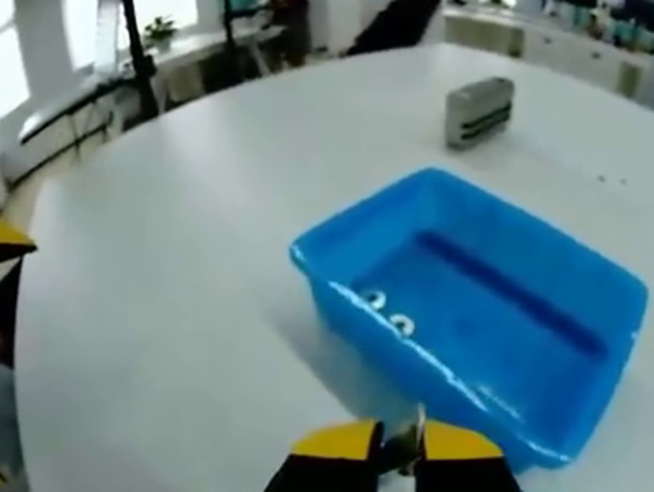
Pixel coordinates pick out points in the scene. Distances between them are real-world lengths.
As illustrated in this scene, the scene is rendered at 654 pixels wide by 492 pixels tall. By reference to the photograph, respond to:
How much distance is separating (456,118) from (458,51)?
67.2 centimetres

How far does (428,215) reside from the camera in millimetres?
243

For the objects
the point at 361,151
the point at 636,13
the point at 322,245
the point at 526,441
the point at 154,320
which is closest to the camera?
the point at 526,441

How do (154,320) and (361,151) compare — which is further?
(361,151)

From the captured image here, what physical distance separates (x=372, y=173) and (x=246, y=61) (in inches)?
82.87

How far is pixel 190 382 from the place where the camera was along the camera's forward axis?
0.618 ft

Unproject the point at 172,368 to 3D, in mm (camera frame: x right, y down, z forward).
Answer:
(-101, 75, 197)

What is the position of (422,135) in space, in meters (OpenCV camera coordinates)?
(0.111, -0.134, 0.393)

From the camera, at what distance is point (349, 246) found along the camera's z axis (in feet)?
0.697

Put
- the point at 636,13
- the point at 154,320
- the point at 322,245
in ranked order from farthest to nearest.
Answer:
the point at 636,13
the point at 154,320
the point at 322,245

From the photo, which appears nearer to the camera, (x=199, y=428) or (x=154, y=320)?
(x=199, y=428)

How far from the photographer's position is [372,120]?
44.2 cm

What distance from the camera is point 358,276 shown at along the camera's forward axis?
229 millimetres

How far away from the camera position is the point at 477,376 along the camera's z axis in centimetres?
16.6

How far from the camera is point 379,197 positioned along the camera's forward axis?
0.213 meters

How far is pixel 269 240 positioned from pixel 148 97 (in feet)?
2.354

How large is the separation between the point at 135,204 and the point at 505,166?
1.357 ft

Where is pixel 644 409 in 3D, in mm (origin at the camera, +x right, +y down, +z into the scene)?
(179, 98, 121)

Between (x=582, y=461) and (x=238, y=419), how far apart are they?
18.4 cm

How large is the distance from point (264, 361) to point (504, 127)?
389 mm

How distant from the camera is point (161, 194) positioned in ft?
1.194

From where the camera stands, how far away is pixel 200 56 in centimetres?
170.0

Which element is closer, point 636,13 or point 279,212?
point 279,212
